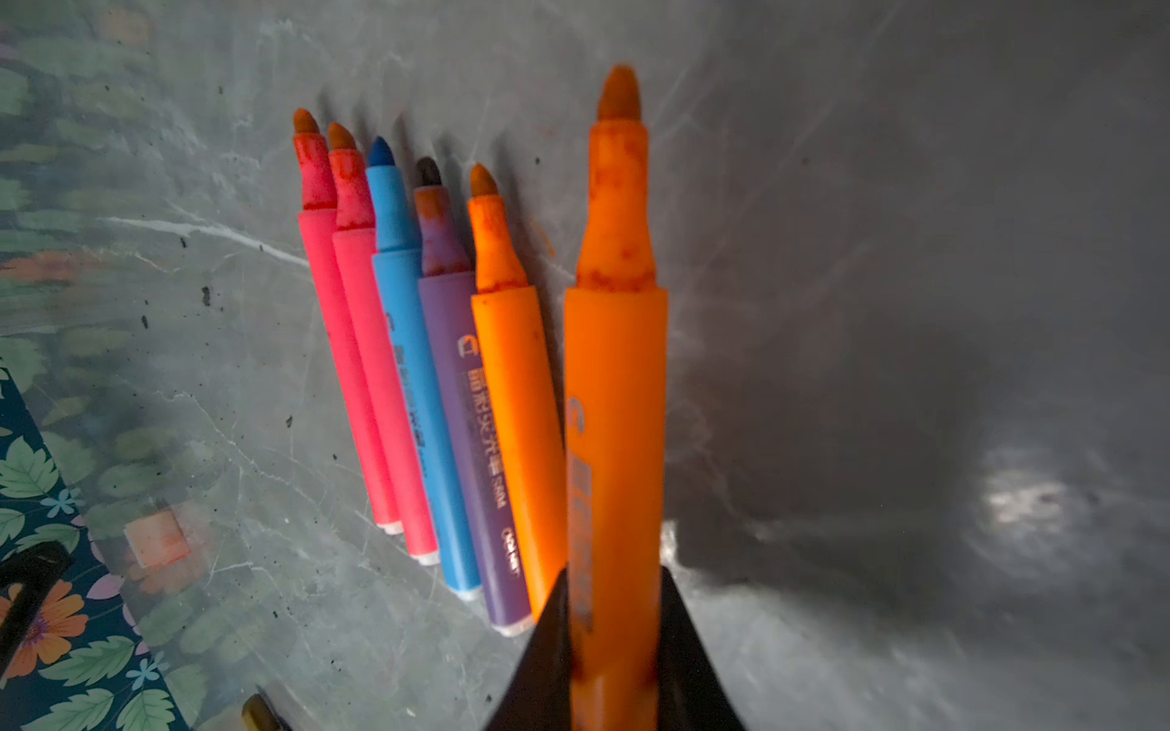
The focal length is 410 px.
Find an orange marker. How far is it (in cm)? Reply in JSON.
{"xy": [506, 306], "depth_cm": 9.1}
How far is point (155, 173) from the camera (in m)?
0.186
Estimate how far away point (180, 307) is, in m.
0.209
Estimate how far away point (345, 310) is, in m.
0.120
